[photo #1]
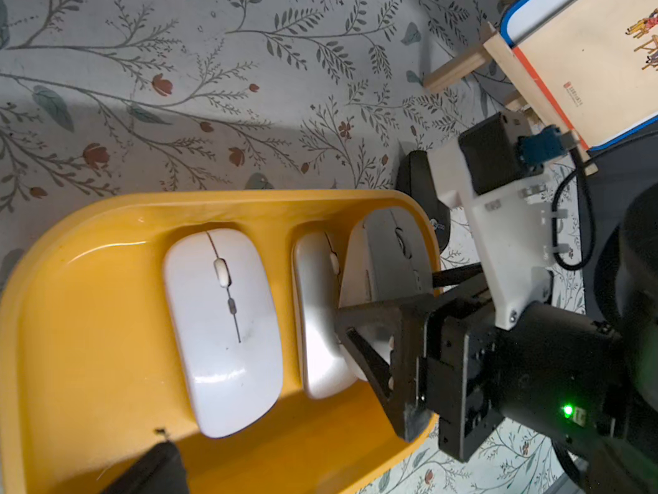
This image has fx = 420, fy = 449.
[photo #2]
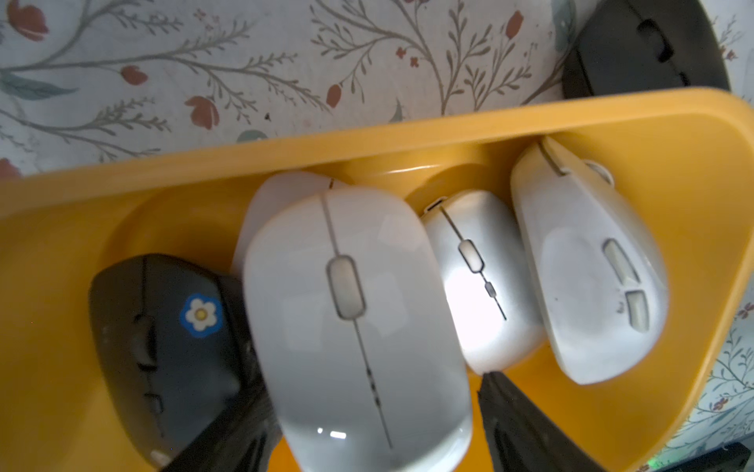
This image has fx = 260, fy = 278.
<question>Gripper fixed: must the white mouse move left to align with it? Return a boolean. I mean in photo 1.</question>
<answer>false</answer>
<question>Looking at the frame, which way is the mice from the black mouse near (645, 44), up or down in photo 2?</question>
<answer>down</answer>
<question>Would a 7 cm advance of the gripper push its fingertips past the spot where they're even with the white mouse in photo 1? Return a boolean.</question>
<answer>false</answer>
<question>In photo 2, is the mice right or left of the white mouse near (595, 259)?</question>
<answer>left</answer>
